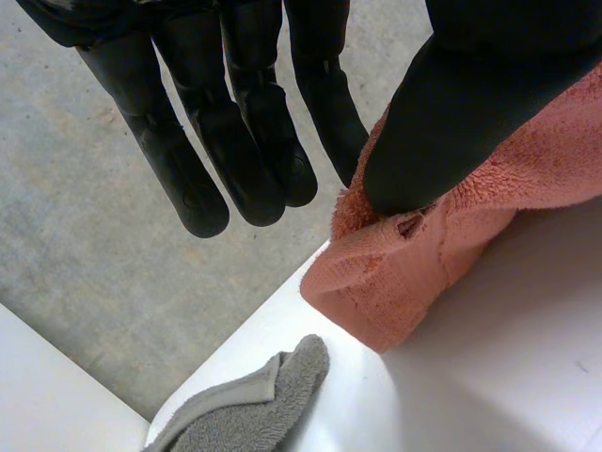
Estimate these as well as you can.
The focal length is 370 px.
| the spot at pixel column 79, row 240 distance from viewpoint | 599 mm |
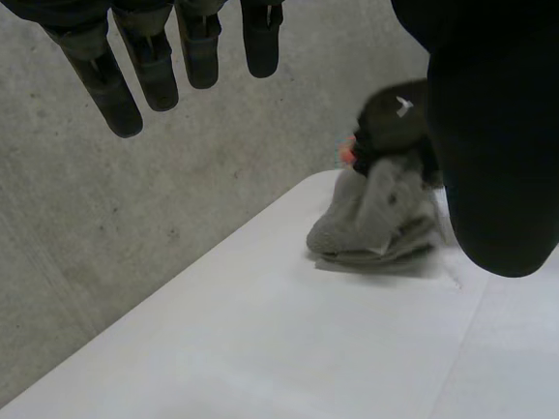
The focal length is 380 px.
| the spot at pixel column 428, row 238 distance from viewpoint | 465 mm |
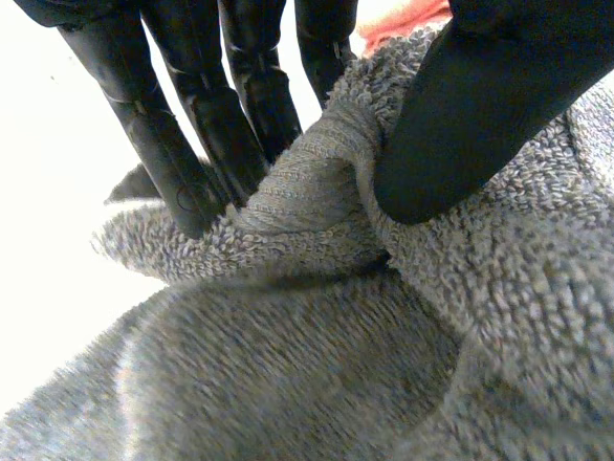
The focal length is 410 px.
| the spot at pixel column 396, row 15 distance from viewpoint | 562 mm |
